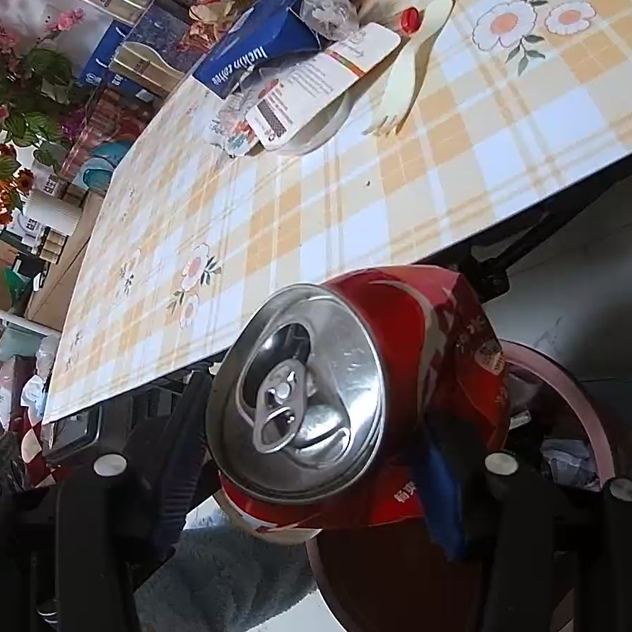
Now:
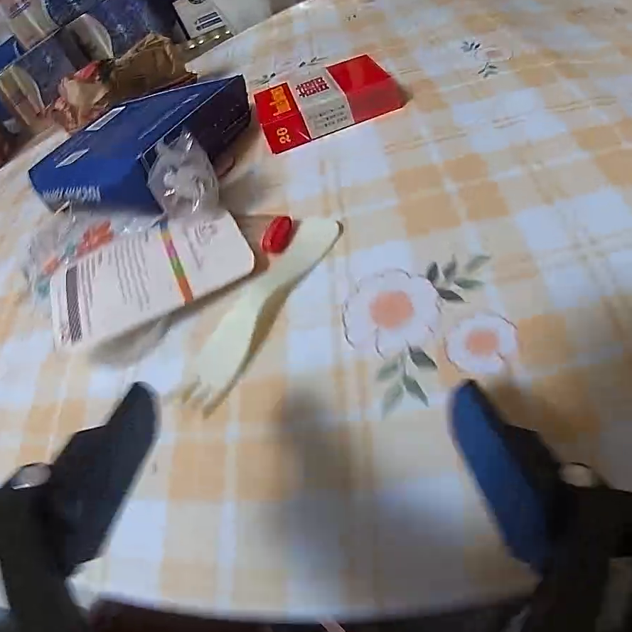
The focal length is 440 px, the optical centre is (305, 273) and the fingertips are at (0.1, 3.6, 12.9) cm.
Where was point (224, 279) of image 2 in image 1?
[383, 55]
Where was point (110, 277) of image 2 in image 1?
[295, 90]
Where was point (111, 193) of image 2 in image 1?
[274, 46]
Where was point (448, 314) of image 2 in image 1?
[541, 11]
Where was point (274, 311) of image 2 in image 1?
[426, 57]
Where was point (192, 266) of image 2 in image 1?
[356, 57]
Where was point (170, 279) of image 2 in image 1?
[343, 70]
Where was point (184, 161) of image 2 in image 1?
out of view
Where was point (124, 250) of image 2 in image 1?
[299, 72]
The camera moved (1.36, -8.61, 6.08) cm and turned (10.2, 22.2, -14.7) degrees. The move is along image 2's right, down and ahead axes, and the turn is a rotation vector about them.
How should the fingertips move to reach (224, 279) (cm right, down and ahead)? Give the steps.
Same point in image 1: (383, 55)
Lens distortion: too large to triangulate
Depth ~ 19.8 cm
Right of the camera = (x - centre x) * depth / focal length = (224 - 305) * 19.8 / 440 = -3.6 cm
Down from the camera = (y - centre y) * depth / focal length = (279 - 273) * 19.8 / 440 = 0.3 cm
Offset = (right, down, depth) - fingertips = (-3.6, 0.3, 19.8) - (0.1, 3.6, 12.9) = (-3.7, -3.3, 6.9) cm
Between the fingers? no
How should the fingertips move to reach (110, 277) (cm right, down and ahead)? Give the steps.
Same point in image 1: (295, 90)
Lens distortion: too large to triangulate
Depth ~ 21.1 cm
Right of the camera ~ -10.0 cm
Down from the camera ~ 0.2 cm
Offset = (right, down, depth) - fingertips = (-10.0, 0.2, 21.1) - (0.1, 3.6, 12.9) = (-10.1, -3.4, 8.2) cm
Between the fingers? no
